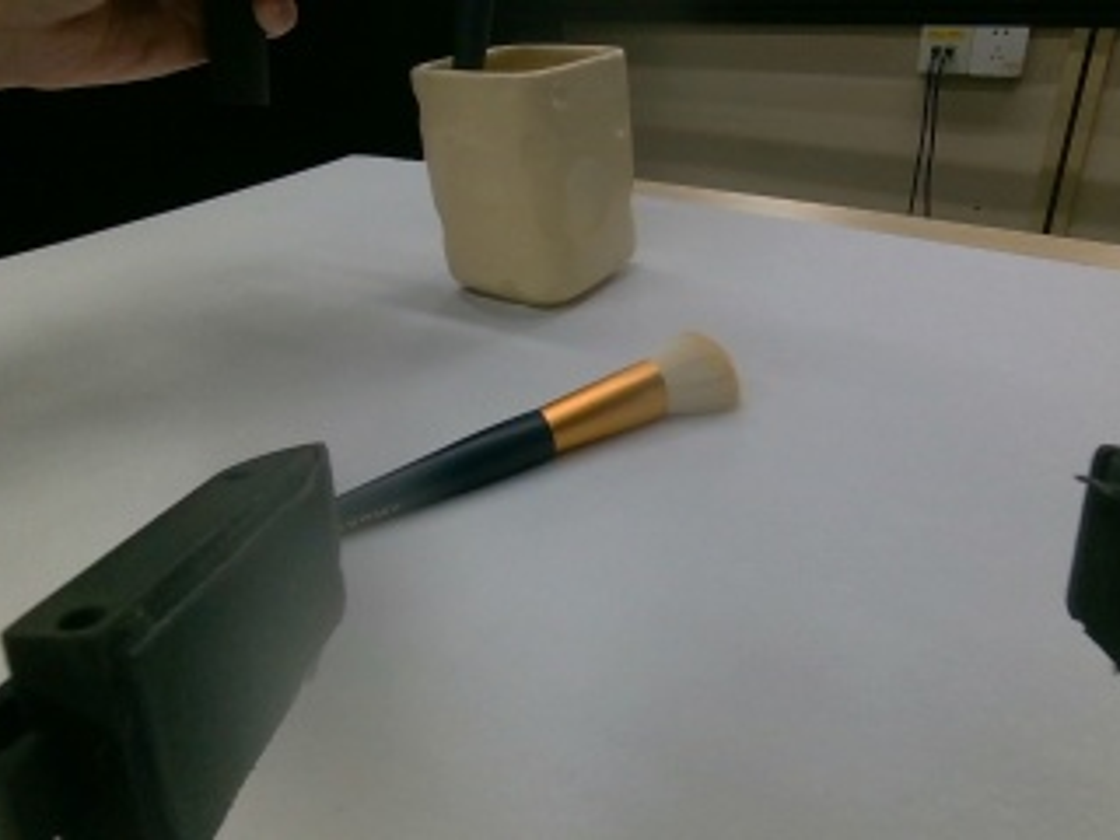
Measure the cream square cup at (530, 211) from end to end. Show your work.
True size ≈ 13.5 cm
Edges: (516, 45), (539, 307)
Size in pixels = √((539 − 516)² + (307 − 45)²) = 263 px
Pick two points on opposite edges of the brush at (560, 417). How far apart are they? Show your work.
True size ≈ 12.9 cm
Edges: (373, 479), (729, 363)
Size in pixels = √((729 − 373)² + (479 − 363)²) = 374 px
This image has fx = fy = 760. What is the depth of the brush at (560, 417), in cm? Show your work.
Depth = focal length × true size / size in pixels = 760 × 12.9 / 374 = 26.2 cm
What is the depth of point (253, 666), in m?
0.071
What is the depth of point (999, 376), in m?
0.295
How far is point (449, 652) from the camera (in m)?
0.198
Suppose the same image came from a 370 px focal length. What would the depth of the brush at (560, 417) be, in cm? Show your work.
Depth = focal length × true size / size in pixels = 370 × 12.9 / 374 = 12.8 cm
